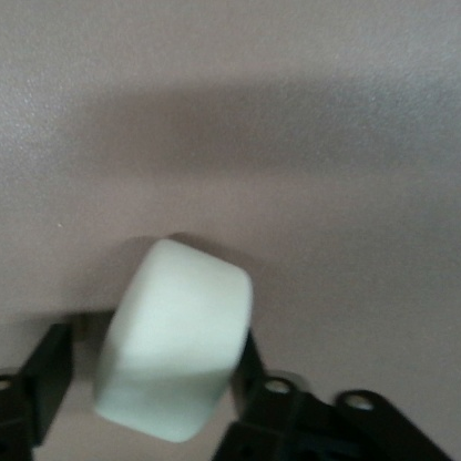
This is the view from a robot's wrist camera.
**Question:** In the real world, how long is the bun? Measure in mm. Number only.
**Answer:** 56

**Question:** Set the gripper width for the bun: how wide is it? Measure in mm. Number only.
**Answer:** 38

**Question:** How far off is the bun from whoever took this picture? Measure in mm. Number only.
**Answer:** 121

